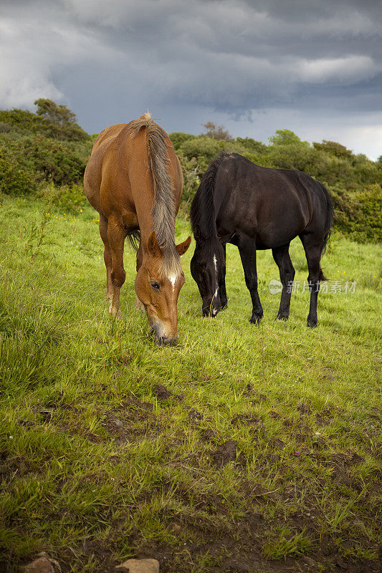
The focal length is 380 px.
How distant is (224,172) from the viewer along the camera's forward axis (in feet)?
19.0

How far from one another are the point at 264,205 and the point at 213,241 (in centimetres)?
133

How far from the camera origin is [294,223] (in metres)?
6.53

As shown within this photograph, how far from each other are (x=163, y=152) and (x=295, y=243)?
1146 cm

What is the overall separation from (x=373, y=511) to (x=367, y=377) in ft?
7.54

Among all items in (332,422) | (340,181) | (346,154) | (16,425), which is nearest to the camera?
(16,425)

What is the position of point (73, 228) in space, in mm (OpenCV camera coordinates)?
(-3111, -1546, 10156)

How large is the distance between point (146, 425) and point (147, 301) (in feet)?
4.28

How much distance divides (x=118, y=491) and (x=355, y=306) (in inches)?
281

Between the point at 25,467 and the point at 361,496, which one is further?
the point at 361,496

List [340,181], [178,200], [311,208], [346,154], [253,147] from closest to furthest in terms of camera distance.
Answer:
[178,200] < [311,208] < [340,181] < [346,154] < [253,147]

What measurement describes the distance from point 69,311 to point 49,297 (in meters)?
0.30

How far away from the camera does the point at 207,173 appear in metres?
5.70

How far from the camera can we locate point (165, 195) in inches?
152

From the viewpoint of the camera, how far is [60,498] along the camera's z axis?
202cm

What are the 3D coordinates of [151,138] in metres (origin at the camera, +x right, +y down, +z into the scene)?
(-0.43, -1.61, 4.18)

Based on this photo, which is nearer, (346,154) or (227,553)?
(227,553)

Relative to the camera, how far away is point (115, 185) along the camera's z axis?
463 cm

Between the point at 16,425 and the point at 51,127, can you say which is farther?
the point at 51,127

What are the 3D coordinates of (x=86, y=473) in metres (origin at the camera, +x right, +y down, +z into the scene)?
(-0.60, 1.07, 2.20)

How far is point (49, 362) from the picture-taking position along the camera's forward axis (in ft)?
9.75

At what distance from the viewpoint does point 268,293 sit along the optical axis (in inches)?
342

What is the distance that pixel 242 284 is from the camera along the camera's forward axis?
352 inches
